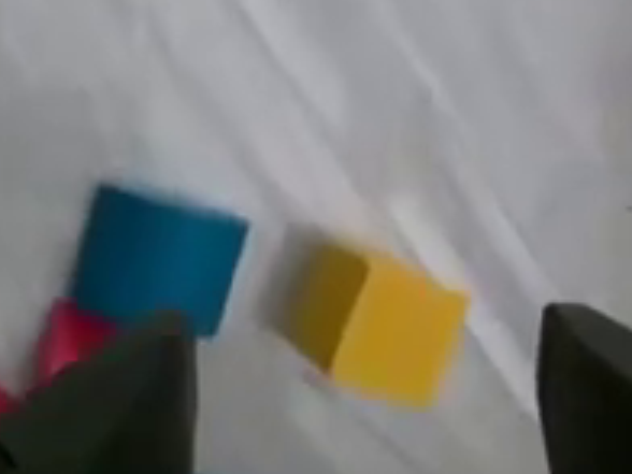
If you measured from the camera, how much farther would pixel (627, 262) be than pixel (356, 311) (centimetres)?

6.1 centimetres.

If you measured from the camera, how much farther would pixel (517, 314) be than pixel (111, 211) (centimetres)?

5.5 centimetres.

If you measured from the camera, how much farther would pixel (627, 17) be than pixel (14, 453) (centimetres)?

23.0 centimetres.

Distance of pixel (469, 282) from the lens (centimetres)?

29.8 centimetres.

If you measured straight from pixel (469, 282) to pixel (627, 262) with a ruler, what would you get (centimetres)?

5.3 centimetres.

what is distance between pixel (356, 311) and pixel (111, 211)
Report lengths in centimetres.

6.3 centimetres.

